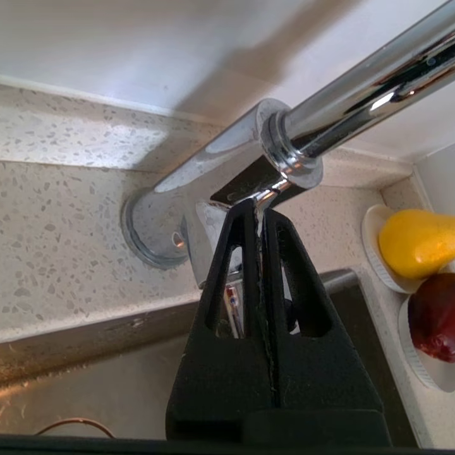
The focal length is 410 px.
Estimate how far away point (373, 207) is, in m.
0.451
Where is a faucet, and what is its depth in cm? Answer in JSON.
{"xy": [257, 163], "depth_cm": 18.0}
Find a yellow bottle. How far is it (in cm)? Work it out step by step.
Pixel: (426, 237)
Endpoints: (431, 274), (442, 215)
Size in the image = √((442 - 431)² + (274 - 215)²) = 60 px
Actual size ≈ 6.1 cm
Depth = focal length · actual size / size in the image = 410 · 6.1 / 60 = 41.7 cm
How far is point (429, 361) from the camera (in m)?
0.402
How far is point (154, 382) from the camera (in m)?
0.440
